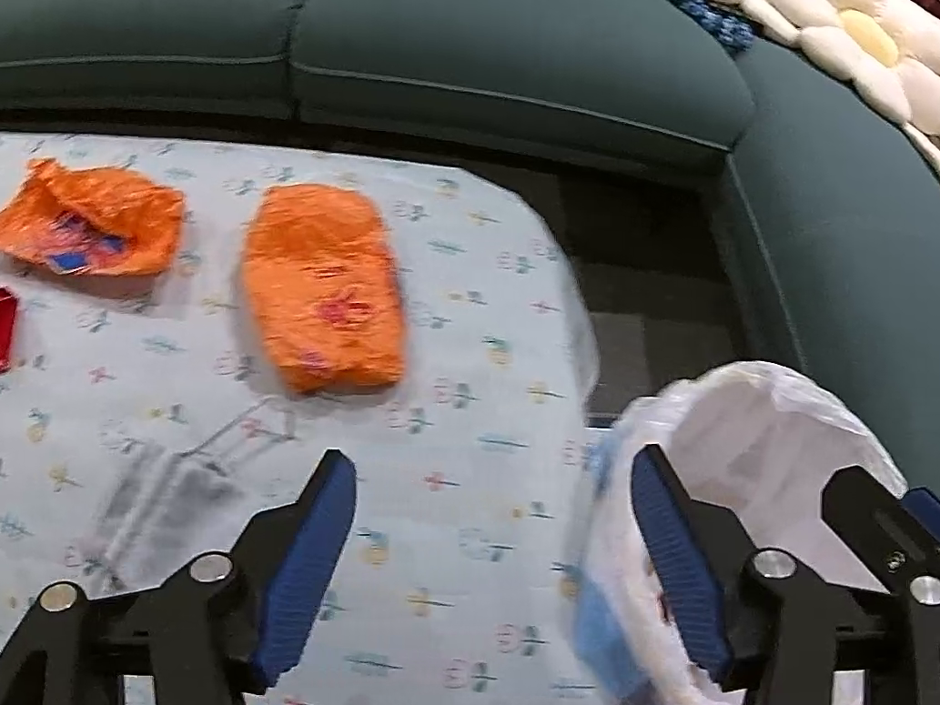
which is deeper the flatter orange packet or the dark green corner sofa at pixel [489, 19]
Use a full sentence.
Of the flatter orange packet and the dark green corner sofa, the more remote from the camera is the dark green corner sofa.
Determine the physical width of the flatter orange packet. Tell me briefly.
The width of the flatter orange packet is 0.087 m.
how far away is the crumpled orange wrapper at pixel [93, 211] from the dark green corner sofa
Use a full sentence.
The dark green corner sofa and the crumpled orange wrapper sit about 0.581 m from each other.
